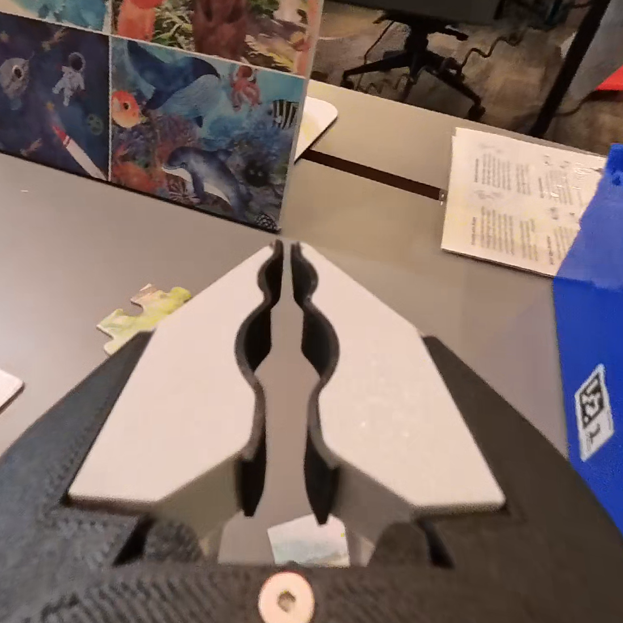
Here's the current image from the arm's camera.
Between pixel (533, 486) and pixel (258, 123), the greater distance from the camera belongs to pixel (258, 123).
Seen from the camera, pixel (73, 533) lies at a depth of 61 mm.
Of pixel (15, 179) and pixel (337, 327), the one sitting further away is pixel (15, 179).
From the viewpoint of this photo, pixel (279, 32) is 285 mm away.
